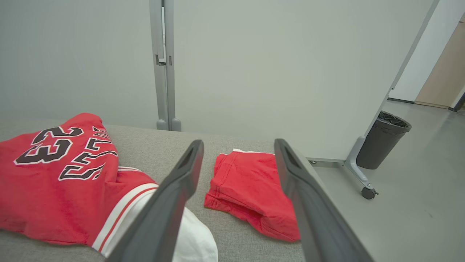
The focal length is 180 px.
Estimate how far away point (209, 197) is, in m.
0.270
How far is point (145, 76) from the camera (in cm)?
67.3
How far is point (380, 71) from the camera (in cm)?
72.9
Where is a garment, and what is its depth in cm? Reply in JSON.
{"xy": [246, 195], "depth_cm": 25.8}
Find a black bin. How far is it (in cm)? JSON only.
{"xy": [389, 128], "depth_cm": 89.4}
